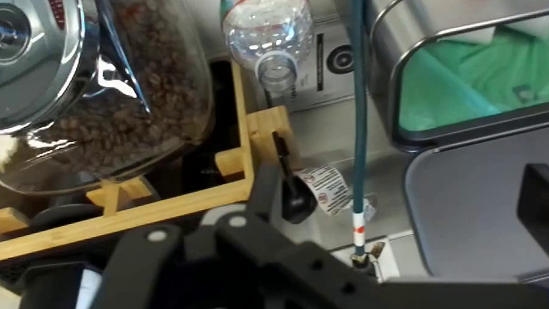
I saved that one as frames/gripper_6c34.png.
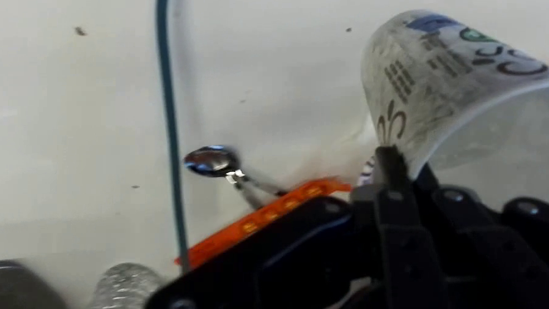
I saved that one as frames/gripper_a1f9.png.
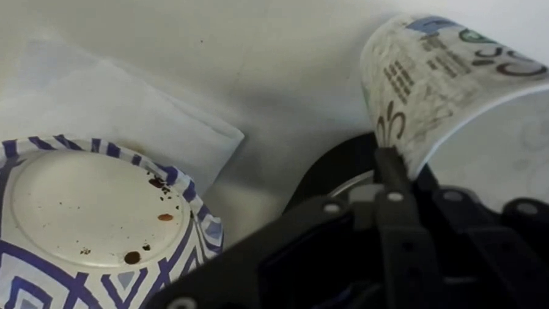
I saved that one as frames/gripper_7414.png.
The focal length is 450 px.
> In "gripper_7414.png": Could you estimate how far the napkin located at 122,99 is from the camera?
26.0 centimeters.
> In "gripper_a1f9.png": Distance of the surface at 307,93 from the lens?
40.9 centimeters.
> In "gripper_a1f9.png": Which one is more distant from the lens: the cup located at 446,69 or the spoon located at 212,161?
The spoon.
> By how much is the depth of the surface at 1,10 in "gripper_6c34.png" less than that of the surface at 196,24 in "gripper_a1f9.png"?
7.9 centimeters.
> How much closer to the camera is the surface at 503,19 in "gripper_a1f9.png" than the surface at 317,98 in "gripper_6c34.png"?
19.5 centimeters.
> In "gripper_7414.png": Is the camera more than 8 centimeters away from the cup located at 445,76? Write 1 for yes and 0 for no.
1
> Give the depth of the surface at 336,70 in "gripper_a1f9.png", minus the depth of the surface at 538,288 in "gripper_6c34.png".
30.7 centimeters.
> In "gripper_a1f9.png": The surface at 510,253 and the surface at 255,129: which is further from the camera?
The surface at 255,129.
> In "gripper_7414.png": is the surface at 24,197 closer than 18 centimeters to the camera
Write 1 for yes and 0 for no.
0
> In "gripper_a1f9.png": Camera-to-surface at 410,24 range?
21.4 centimeters.
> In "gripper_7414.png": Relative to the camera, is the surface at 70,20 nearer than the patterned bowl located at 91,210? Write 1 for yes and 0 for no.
1
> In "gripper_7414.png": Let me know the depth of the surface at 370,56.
22.4 centimeters.
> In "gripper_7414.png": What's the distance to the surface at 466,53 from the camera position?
16.1 centimeters.
